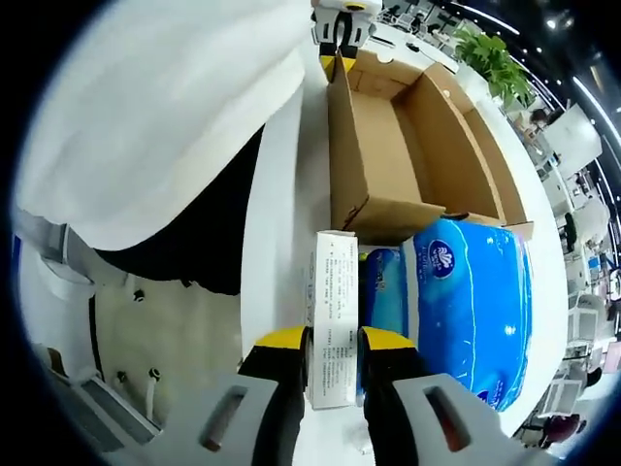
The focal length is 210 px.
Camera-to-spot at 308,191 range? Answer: I'd say 214 mm.
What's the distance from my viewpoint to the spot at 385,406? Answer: The depth is 50 mm.
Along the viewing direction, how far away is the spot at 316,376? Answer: It's 88 mm away.
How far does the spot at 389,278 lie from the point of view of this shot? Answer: It's about 137 mm away.
